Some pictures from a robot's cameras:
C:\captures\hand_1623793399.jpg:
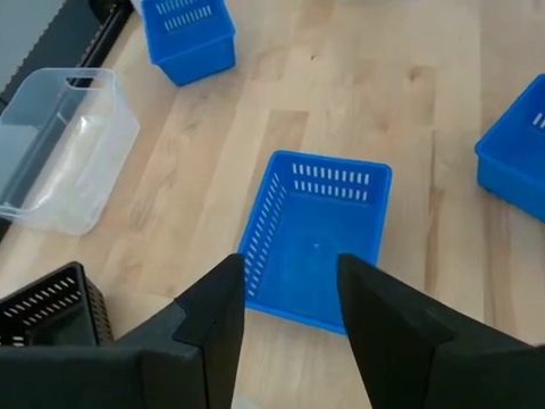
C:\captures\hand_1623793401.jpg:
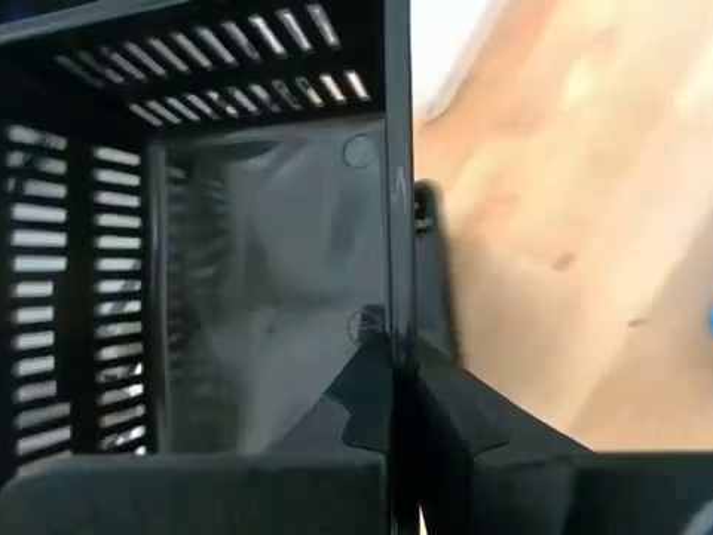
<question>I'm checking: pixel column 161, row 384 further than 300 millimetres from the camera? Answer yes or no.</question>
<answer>no</answer>
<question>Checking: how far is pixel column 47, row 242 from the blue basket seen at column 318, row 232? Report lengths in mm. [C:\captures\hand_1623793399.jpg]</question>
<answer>321 millimetres</answer>
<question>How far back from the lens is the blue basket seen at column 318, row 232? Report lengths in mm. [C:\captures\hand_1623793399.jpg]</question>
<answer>369 millimetres</answer>
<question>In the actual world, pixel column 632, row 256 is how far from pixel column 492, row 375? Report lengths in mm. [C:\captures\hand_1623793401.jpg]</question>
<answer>106 millimetres</answer>
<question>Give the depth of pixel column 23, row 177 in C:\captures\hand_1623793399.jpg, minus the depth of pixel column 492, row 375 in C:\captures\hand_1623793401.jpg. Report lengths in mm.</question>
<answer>161 millimetres</answer>
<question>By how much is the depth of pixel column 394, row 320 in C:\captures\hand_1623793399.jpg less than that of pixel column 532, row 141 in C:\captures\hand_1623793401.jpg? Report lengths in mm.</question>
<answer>239 millimetres</answer>
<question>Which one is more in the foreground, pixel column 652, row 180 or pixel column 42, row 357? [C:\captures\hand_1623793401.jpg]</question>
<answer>pixel column 42, row 357</answer>
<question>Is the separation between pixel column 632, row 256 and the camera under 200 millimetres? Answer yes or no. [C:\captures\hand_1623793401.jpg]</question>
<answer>no</answer>
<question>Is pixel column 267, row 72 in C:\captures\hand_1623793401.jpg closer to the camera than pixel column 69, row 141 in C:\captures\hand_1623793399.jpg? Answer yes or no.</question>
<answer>yes</answer>
